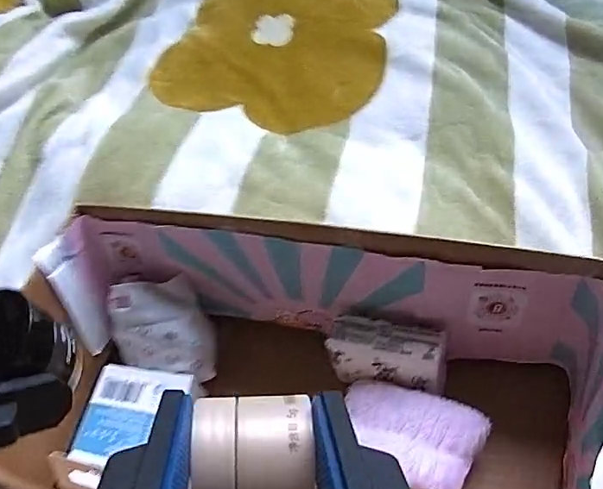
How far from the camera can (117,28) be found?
54.4 centimetres

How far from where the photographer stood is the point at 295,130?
1.335ft

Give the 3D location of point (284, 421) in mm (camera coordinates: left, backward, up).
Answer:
(3, -111, -38)

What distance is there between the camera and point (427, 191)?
35.5cm

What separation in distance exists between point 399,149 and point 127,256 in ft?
0.670

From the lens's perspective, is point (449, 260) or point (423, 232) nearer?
point (449, 260)

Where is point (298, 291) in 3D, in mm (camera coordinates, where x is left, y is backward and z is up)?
(1, -279, -25)

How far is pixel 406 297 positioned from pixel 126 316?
157 mm

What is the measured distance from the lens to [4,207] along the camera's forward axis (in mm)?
393

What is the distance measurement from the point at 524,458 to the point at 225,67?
0.396 meters

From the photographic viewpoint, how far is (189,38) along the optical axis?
19.93 inches

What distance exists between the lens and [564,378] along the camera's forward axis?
0.259 metres

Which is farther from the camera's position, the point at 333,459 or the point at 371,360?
the point at 371,360

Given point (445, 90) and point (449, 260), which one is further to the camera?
point (445, 90)

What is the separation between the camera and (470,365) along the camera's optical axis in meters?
0.276

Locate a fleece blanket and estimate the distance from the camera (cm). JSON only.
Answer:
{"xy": [464, 136], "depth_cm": 37.8}

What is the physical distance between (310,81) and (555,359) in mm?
294

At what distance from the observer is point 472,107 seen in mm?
394
